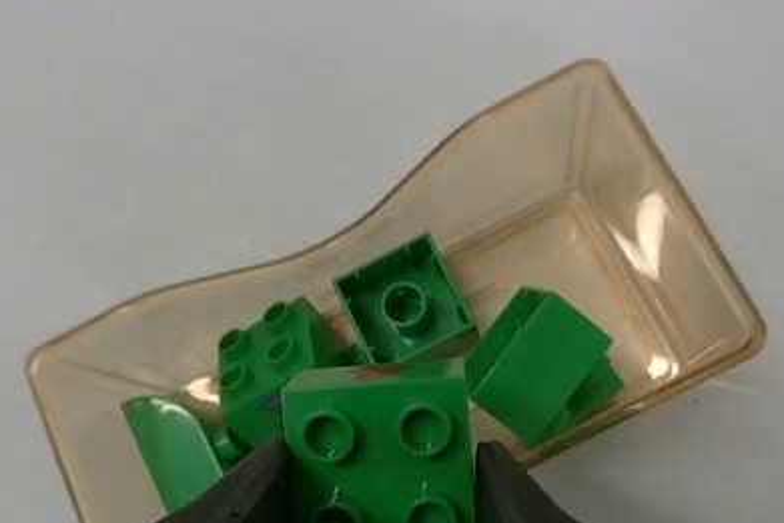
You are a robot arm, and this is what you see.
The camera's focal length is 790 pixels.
If you covered the half of the photo that does show the part of the tan tray @ [560, 223], which half would stay visible, right or left?
Answer: left
Which side of the tan tray @ [560, 223] would you tap to send it toward the middle of the picture, right or left?
Answer: right
